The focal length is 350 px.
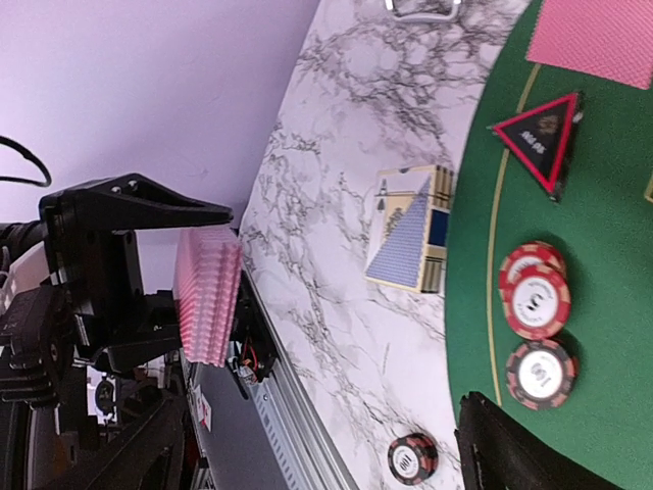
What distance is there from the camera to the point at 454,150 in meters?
0.242

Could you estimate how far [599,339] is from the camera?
5.38 inches

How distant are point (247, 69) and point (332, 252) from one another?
14.42 inches

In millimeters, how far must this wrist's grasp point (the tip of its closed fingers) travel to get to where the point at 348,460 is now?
255

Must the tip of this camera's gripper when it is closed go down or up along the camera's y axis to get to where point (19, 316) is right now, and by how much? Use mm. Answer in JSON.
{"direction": "up", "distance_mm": 24}

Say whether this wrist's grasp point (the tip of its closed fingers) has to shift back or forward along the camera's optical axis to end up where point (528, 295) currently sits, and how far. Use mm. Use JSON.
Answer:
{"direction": "forward", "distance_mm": 70}

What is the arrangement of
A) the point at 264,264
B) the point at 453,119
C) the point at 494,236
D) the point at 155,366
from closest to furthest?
the point at 494,236 < the point at 453,119 < the point at 264,264 < the point at 155,366

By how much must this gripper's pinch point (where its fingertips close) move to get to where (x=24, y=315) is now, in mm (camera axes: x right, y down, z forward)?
(-112, -24, 5)

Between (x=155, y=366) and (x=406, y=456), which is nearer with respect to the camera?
(x=406, y=456)

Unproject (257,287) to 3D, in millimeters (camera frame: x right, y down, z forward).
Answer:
(-92, 68, 525)

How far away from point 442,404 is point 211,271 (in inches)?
7.20

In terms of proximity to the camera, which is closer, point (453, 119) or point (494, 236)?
point (494, 236)

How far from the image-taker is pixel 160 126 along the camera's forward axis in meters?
0.530

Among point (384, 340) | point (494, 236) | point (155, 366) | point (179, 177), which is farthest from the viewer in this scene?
point (155, 366)

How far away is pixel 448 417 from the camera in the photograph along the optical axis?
8.39 inches

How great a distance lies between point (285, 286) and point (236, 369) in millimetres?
218

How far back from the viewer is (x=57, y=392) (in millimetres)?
99

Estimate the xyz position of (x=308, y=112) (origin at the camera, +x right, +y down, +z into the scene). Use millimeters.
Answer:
(-13, -176, 455)

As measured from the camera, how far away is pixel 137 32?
428mm

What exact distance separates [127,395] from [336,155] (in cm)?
293.8

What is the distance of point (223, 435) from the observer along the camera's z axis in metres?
0.601

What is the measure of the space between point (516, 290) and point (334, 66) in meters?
0.360

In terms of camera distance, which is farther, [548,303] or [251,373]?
[251,373]

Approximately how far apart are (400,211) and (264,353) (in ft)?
0.971

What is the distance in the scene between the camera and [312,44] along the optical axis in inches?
18.83

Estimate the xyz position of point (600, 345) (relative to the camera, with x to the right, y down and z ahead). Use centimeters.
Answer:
(14.6, 5.3, 13.5)

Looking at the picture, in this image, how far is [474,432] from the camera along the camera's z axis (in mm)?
82
